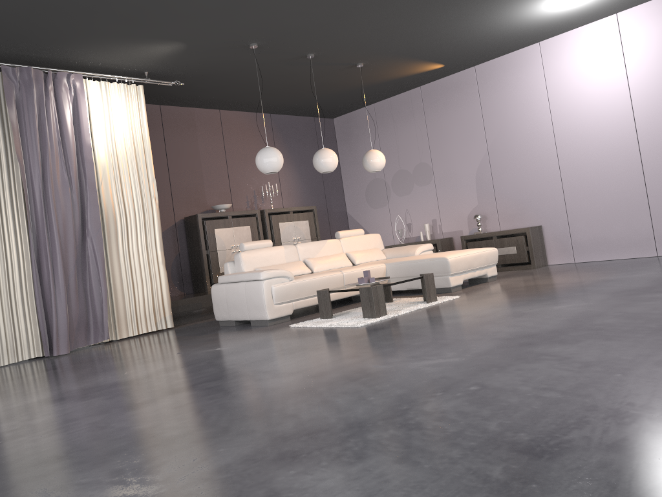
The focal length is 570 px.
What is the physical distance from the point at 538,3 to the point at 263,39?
3.06 metres

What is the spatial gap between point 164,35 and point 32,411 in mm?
3881

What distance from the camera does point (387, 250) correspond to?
25.0 feet

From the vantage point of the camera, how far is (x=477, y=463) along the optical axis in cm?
164

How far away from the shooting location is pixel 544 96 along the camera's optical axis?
7718 mm

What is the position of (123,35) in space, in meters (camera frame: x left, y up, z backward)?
(2.03, 1.81, -5.60)

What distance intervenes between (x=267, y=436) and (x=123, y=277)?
4.58 meters

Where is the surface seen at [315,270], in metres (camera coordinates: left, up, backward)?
(0.18, -0.59, -6.65)

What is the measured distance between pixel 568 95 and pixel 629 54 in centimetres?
85

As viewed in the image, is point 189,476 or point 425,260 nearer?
point 189,476

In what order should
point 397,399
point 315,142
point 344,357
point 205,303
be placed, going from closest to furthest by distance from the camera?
point 397,399
point 344,357
point 205,303
point 315,142

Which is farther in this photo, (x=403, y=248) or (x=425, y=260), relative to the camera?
(x=403, y=248)

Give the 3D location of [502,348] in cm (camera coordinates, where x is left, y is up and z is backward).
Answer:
(-92, -69, -307)

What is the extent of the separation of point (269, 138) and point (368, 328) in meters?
5.60

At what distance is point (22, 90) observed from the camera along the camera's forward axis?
18.5ft

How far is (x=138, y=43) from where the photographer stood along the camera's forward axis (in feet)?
19.2

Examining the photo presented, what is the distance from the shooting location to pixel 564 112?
754cm

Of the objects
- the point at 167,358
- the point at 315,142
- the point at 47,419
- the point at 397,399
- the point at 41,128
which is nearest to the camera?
the point at 397,399

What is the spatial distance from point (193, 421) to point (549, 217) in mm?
6445

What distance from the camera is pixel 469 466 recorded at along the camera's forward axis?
63.8 inches

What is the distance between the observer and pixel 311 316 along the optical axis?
585 centimetres

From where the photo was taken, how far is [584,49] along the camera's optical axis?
7.31 m

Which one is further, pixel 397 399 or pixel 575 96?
pixel 575 96
